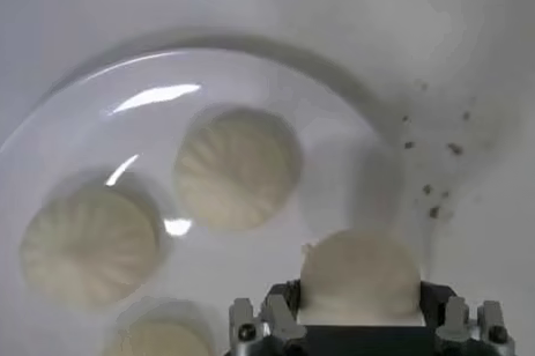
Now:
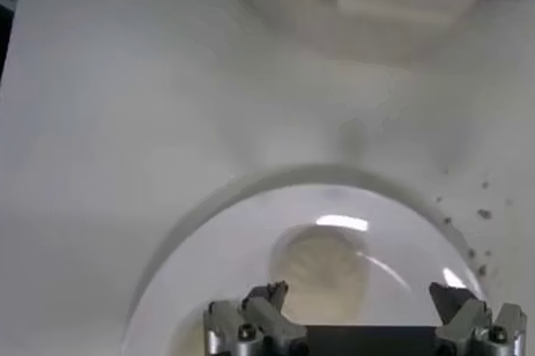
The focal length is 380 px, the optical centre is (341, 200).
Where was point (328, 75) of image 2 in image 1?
out of view
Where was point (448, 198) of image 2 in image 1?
[419, 121]
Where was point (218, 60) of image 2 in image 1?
out of view
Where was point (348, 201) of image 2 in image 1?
[299, 91]
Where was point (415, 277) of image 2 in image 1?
[354, 196]
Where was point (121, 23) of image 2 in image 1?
out of view
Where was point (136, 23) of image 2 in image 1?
out of view
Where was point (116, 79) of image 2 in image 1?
out of view
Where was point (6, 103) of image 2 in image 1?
out of view
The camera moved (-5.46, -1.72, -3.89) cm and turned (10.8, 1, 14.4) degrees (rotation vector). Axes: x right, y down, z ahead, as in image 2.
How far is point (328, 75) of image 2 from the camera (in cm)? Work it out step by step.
In image 1: out of view, so can't triangulate
Depth ≈ 36.1 cm
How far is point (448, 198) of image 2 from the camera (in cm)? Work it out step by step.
In image 1: (419, 121)
Lens distortion: small
With the camera's turn undone = (419, 121) rotated by (-10.8, -1, -14.4) degrees = (398, 178)
Parallax in x = 398 − 448 = -50 px
Pixels from centre = 398 − 341 = 57 px
Depth = (focal length × move right − pixels from centre × move ahead) ÷ parallax = (380 × (-5.46) − 57 × (-3.89)) ÷ (-50) = (-2074.8 − (-221.73)) ÷ (-50) = -1853.07 ÷ (-50) = 37.1 cm
